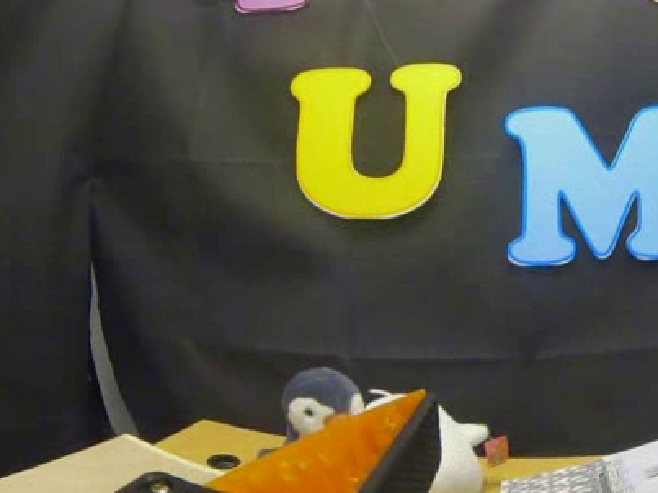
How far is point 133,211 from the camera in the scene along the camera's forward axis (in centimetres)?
97.0

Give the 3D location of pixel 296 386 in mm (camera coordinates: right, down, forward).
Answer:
(-51, 181, 596)

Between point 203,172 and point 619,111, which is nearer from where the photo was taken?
point 619,111

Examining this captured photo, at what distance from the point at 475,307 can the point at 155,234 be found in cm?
59.8

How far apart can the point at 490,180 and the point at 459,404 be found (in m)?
0.422

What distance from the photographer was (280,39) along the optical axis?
883mm

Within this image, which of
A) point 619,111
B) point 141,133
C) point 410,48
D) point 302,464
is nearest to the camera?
point 302,464

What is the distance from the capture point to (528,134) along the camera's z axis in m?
0.757

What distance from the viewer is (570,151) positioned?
0.734 metres

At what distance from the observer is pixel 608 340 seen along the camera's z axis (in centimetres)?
72.7

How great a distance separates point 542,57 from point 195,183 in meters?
0.653

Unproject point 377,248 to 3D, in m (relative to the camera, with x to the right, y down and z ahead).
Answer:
(0.079, 0.004, 0.851)

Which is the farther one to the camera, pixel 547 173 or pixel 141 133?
pixel 141 133

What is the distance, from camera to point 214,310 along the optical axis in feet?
3.082

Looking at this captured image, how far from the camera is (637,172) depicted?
0.696 meters

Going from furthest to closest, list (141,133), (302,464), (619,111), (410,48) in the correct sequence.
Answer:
(141,133), (410,48), (619,111), (302,464)

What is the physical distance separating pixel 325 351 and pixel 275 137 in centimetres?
41.2

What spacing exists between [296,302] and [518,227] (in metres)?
0.398

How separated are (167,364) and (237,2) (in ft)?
2.544

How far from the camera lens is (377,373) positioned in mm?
859

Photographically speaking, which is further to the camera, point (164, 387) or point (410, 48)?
point (164, 387)

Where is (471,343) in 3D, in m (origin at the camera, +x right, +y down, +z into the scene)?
(0.215, 0.179, 0.808)

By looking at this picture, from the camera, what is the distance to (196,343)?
95.6 centimetres
